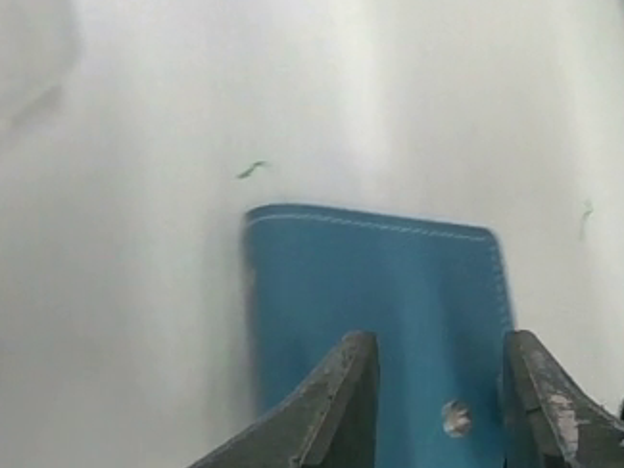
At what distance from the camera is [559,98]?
0.300 metres

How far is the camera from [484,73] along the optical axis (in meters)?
0.277

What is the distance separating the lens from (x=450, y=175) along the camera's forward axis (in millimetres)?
254

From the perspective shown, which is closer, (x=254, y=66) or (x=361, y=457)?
(x=361, y=457)

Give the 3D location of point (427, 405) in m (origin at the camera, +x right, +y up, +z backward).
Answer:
(0.029, -0.042, -0.201)

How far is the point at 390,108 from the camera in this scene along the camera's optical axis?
0.808ft

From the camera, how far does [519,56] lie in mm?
292

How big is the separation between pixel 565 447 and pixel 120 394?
0.372 feet

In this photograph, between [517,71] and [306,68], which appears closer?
[306,68]

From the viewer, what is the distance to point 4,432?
6.48 inches

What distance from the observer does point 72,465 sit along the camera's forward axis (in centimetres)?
16.9

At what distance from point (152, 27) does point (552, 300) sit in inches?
5.86

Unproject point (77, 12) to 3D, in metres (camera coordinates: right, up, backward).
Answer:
(-0.051, 0.049, -0.197)

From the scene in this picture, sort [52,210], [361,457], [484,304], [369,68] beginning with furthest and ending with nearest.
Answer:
[369,68] > [484,304] > [52,210] > [361,457]

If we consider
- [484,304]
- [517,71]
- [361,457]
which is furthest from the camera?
[517,71]

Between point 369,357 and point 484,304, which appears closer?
point 369,357

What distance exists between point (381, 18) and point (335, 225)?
82mm

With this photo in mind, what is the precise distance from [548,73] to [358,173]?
0.109m

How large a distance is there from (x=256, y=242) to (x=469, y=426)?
0.070 metres

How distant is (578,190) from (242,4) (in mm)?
140

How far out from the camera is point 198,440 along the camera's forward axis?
7.30 inches

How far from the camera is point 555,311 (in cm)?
26.7

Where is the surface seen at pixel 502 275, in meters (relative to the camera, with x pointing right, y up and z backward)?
(0.054, -0.012, -0.229)
